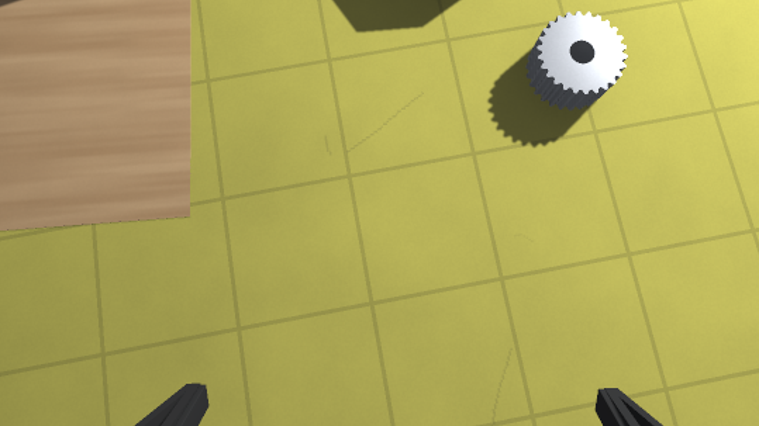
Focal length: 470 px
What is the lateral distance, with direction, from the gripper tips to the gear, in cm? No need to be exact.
Maybe 5 cm to the right.
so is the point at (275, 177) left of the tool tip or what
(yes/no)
Yes.
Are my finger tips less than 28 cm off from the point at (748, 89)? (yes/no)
Yes.
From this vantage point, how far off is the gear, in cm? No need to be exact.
Maybe 15 cm.
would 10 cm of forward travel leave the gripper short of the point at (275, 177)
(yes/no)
No.
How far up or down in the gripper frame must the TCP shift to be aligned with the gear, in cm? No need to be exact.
7 cm up relative to the gripper axis.
